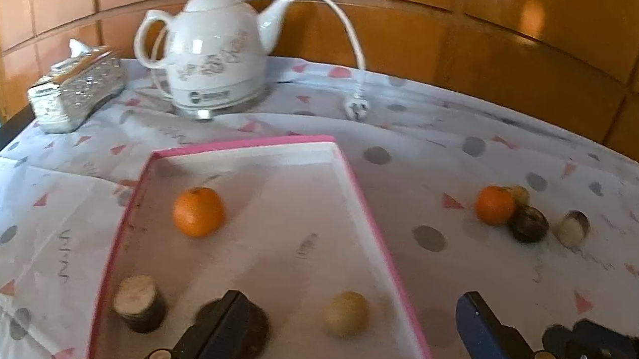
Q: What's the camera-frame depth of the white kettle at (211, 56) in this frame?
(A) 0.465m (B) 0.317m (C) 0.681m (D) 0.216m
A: (B)
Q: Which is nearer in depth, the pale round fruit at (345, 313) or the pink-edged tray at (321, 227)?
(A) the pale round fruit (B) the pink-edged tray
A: (A)
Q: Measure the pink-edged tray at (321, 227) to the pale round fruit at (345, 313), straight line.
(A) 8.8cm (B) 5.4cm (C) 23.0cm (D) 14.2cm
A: (A)
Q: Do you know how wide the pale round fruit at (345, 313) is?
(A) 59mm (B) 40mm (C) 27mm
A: (C)
